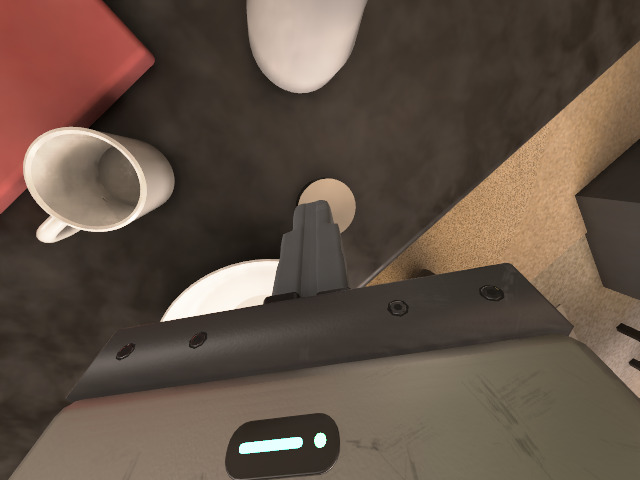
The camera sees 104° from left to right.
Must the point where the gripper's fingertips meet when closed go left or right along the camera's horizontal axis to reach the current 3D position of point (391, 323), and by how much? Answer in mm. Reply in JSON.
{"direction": "right", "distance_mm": 19}

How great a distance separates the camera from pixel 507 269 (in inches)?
2.38

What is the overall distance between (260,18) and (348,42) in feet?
0.208

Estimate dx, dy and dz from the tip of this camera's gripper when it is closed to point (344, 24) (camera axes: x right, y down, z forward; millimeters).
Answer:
(18, -118, 3)

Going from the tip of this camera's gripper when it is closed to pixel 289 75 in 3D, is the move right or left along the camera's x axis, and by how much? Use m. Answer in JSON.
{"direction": "left", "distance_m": 0.022}

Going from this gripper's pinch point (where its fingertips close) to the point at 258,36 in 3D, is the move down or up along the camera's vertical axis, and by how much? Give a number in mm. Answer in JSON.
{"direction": "up", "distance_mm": 139}

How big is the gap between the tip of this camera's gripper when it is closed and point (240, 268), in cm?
14.4

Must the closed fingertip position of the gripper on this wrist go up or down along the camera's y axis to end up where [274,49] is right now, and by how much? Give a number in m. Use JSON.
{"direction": "up", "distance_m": 0.127}

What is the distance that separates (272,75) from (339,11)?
0.103 meters

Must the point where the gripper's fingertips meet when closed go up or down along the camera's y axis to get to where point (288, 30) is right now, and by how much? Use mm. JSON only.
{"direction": "up", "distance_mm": 122}

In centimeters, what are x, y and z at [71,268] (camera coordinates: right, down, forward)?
(-25.0, 2.9, 25.2)

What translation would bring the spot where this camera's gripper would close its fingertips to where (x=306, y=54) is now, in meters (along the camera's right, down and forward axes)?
(-0.007, -0.118, 0.027)

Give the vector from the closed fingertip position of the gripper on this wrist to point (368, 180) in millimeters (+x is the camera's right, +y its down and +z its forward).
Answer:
(60, -56, 143)

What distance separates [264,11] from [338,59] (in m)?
0.061

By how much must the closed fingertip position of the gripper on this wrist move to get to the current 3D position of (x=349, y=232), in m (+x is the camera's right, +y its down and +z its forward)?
(0.040, 0.005, 0.158)

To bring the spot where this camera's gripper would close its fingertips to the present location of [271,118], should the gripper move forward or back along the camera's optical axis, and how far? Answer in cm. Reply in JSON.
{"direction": "forward", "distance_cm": 10.1}

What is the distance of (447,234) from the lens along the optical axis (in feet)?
2.802

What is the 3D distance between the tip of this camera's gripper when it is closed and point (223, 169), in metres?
0.153

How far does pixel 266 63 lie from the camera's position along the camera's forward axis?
210 mm

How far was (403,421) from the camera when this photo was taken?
4.0cm
